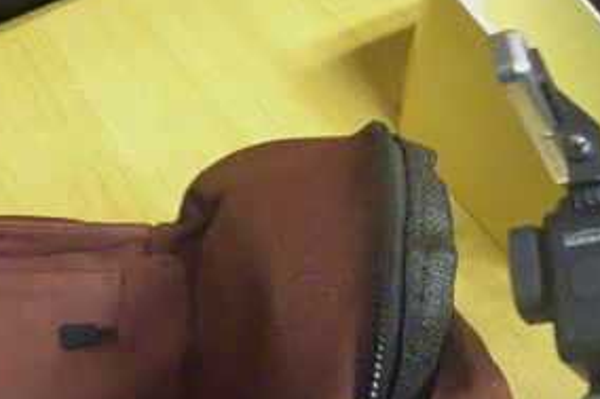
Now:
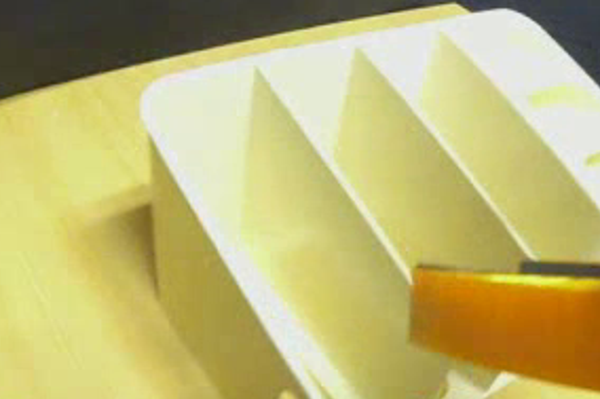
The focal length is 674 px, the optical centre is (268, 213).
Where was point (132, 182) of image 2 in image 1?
[339, 24]
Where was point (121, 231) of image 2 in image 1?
[345, 70]
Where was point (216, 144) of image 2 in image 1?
out of view
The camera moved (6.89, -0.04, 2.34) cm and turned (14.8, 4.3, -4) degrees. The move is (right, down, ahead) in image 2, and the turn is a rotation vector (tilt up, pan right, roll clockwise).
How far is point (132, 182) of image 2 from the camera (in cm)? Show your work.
Match in image 1: (339, 24)
Lens distortion: too large to triangulate
Depth ~ 27.6 cm
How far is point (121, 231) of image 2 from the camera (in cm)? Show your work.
Match in image 1: (345, 70)
Lens distortion: too large to triangulate
Depth ~ 25.8 cm
